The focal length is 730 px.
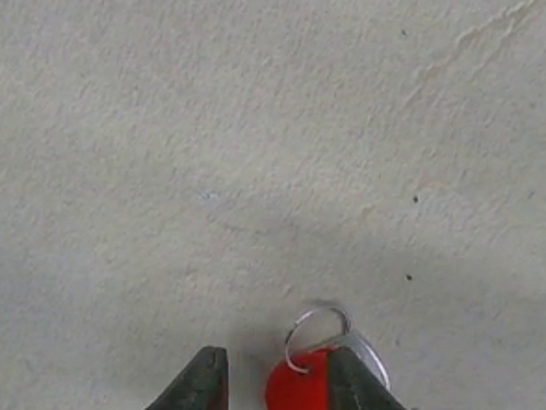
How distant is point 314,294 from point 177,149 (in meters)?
0.043

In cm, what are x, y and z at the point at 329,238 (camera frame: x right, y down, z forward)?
(1.2, 0.7, 15.8)

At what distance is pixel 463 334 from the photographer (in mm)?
166

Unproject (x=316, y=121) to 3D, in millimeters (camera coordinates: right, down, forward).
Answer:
(9, -17, 152)

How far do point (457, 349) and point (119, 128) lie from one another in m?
0.090

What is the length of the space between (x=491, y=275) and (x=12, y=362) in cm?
10.8

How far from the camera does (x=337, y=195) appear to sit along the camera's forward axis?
15.6cm

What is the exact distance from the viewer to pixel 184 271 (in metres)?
0.156

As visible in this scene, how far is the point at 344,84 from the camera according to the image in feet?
0.493

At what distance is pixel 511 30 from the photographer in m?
0.151

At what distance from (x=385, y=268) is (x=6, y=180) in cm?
8.1

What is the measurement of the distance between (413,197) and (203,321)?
0.174 ft

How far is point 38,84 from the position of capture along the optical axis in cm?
14.5

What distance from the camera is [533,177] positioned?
0.159m

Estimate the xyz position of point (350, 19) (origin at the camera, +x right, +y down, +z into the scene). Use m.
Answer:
(0.015, -0.036, 0.147)

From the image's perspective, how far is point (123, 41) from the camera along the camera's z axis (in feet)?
0.474

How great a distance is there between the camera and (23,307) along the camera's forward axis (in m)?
0.155
